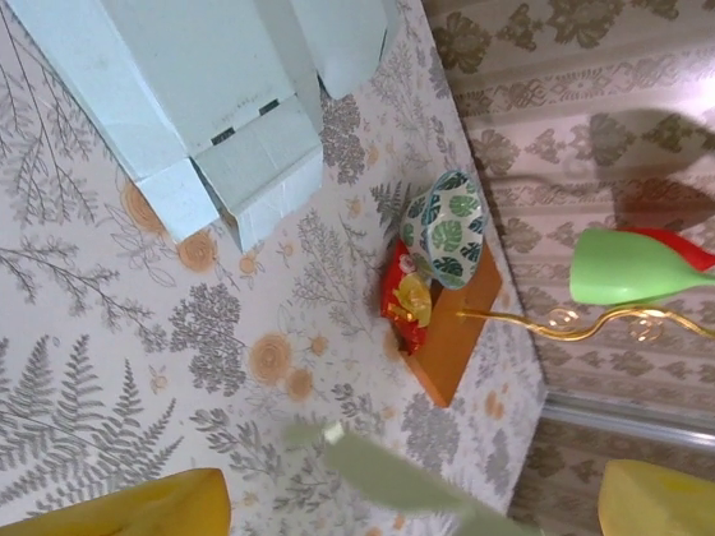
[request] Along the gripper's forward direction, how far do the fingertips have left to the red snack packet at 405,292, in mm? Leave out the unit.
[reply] 402
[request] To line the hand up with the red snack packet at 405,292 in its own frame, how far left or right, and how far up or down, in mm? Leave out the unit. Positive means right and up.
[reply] -3, -140
